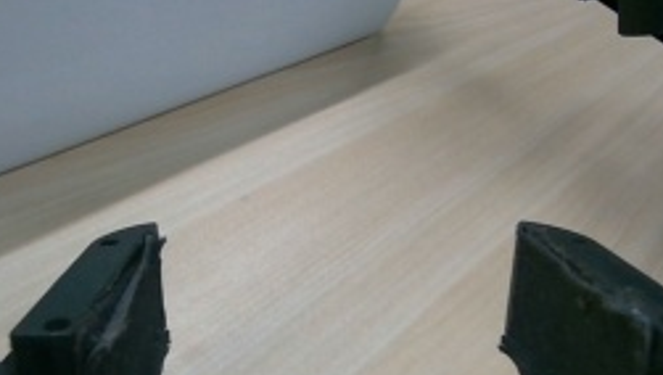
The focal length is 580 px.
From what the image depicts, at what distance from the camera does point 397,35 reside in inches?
14.05

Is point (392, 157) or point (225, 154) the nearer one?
point (225, 154)

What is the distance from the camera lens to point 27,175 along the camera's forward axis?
0.201m

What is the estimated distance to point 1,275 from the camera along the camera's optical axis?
6.81 inches

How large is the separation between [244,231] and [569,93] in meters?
0.257

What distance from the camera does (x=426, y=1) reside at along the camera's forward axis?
0.403 m

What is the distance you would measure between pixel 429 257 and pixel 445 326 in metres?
0.032

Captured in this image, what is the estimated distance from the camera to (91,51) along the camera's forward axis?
0.180 metres

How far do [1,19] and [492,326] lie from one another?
19.7cm

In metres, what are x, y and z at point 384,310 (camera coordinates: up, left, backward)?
(-0.046, -0.020, -0.215)

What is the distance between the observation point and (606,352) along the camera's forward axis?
0.074m

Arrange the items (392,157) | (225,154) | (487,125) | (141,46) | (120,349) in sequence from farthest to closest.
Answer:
(487,125)
(392,157)
(225,154)
(141,46)
(120,349)

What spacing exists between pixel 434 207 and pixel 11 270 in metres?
0.174

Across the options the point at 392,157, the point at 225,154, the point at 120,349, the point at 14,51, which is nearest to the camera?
the point at 120,349

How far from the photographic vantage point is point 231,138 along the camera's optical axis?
24.9 centimetres

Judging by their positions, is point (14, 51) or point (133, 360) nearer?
point (133, 360)

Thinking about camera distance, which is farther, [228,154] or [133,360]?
[228,154]

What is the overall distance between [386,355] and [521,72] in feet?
0.792

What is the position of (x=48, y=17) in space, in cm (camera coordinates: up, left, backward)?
(4.8, 8.0, -15.9)

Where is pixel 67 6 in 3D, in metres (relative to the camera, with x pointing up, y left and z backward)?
(0.052, 0.076, -0.162)

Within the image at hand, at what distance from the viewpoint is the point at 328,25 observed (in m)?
0.286

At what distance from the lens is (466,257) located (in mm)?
249

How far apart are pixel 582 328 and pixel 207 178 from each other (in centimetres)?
17.4
